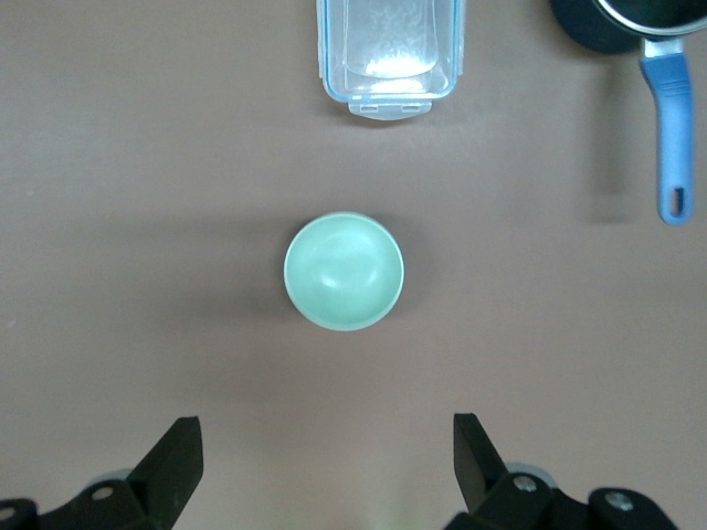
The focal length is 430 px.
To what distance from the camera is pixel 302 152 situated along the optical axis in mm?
496

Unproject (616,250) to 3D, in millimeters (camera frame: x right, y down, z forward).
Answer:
(314, -20, 512)

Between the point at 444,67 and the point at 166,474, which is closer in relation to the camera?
the point at 166,474

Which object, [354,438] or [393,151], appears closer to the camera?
[393,151]

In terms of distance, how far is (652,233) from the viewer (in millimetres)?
506

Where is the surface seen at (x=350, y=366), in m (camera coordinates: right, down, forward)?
(-0.007, 0.129, 0.557)

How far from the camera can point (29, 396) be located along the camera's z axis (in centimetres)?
58.0

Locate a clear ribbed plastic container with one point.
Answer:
(389,56)

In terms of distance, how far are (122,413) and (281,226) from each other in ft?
1.137

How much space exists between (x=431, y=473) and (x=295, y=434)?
0.196 meters

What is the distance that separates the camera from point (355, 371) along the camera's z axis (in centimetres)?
55.8

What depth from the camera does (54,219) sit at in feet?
1.714

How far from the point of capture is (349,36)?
0.438m

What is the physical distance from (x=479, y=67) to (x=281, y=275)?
0.331m

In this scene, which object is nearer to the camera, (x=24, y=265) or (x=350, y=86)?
(x=350, y=86)

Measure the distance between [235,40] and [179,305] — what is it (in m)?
0.323

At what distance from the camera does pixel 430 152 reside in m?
0.493

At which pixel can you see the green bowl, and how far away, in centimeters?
(344, 271), 51.7 centimeters

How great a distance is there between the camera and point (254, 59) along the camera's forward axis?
1.551 feet

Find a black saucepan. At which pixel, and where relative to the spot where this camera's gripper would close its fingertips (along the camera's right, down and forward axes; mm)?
(635, 22), offset (267, -284, 225)
